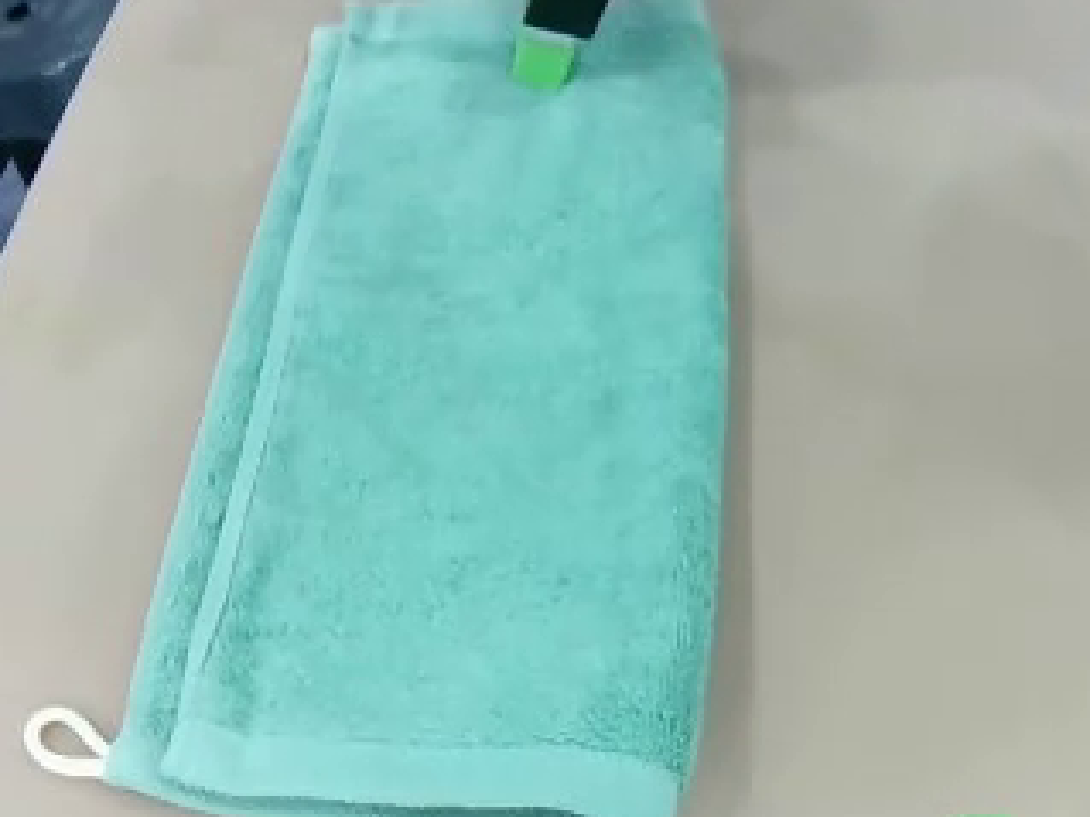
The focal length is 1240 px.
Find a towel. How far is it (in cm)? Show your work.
Position in the image: (490, 435)
Opposite edges: (216, 374), (725, 440)
Apparent size = √((725 - 216)² + (440 - 374)²) = 513 px
True size ≈ 17.9 cm
Depth = focal length × true size / apparent size = 1240 × 17.9 / 513 = 43.3 cm
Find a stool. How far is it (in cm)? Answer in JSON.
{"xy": [11, 39], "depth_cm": 121.5}
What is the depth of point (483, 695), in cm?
36.8
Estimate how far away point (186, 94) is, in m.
0.497
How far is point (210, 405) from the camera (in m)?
0.417
